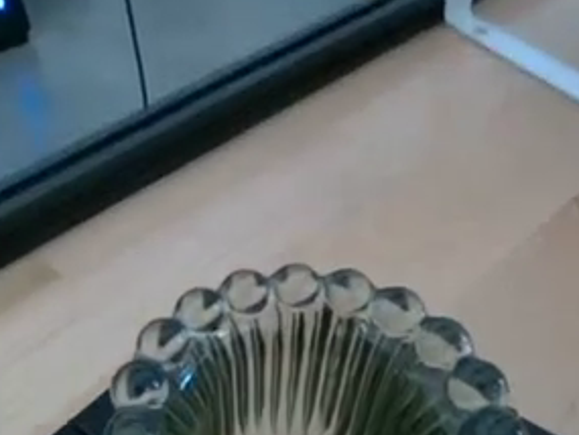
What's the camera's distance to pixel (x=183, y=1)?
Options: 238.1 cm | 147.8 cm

238.1 cm

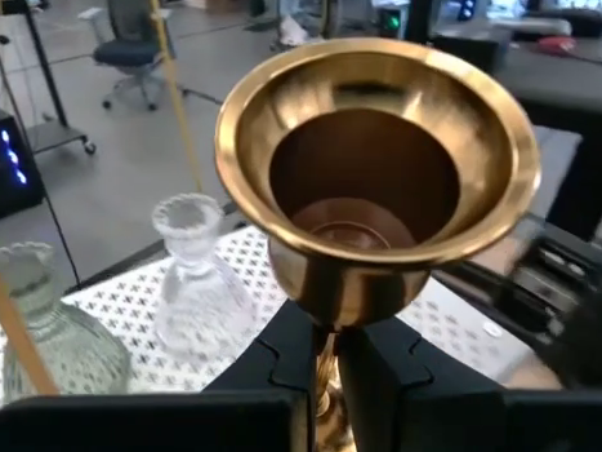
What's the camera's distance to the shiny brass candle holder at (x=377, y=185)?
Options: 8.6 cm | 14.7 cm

8.6 cm

